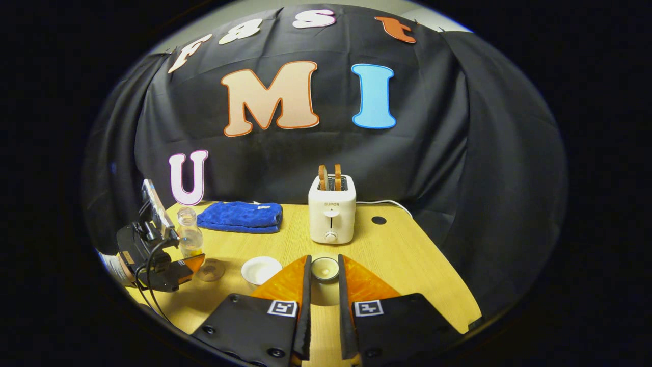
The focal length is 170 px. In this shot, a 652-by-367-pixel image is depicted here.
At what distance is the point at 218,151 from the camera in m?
0.603

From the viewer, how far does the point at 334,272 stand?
12.1 centimetres

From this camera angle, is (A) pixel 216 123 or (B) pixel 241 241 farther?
(A) pixel 216 123

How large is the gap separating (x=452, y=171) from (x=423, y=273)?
51.6 centimetres

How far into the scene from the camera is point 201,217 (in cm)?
47.4

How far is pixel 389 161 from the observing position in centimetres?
57.3

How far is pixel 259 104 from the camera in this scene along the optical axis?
0.508 metres

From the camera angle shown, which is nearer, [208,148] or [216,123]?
[216,123]

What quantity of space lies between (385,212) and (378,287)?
55.6 centimetres

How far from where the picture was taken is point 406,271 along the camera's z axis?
1.019ft

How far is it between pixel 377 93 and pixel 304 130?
317mm

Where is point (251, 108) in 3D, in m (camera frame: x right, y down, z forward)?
(-0.288, -0.347, 0.513)

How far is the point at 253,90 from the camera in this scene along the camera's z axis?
477 mm

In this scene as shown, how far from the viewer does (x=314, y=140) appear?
58.7cm

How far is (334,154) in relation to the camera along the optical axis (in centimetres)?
60.5

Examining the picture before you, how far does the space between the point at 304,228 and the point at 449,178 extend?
2.091 ft

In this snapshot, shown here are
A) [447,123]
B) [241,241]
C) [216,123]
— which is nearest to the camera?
[241,241]

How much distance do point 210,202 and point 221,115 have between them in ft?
1.535

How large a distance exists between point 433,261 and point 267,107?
0.779 m

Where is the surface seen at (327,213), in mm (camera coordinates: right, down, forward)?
(2, 68, 386)

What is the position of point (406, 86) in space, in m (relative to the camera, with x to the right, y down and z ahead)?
(0.308, -0.445, 0.457)

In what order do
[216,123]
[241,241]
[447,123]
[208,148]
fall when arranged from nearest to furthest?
[241,241]
[447,123]
[216,123]
[208,148]

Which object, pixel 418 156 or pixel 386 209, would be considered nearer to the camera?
pixel 418 156
